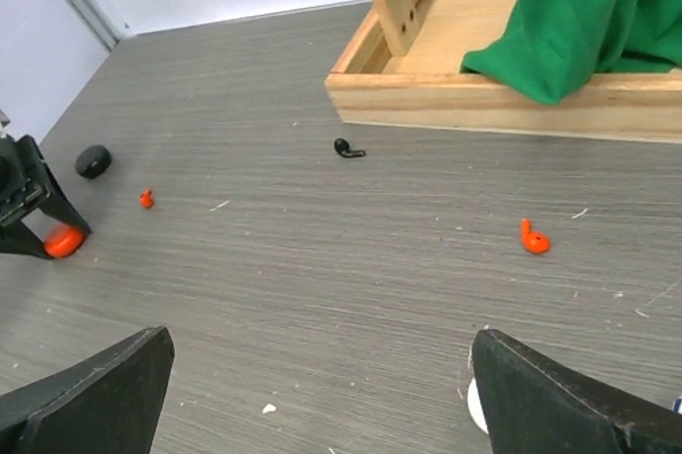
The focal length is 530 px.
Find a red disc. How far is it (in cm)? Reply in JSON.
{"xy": [63, 239], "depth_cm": 59.6}
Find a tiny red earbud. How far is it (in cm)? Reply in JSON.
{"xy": [537, 243], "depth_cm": 37.6}
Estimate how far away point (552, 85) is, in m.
0.345
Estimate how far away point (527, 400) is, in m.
0.109
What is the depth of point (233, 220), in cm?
52.8
